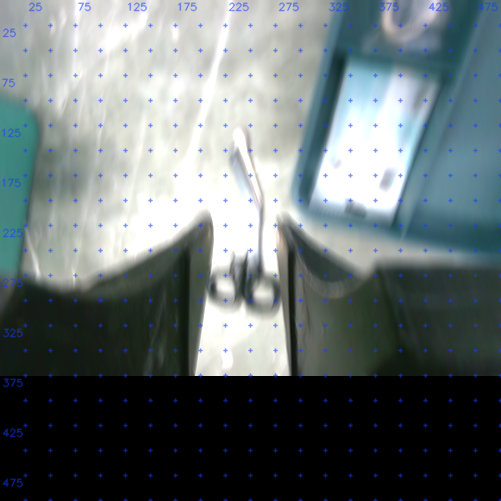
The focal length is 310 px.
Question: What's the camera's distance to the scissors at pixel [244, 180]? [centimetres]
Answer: 23.1 cm

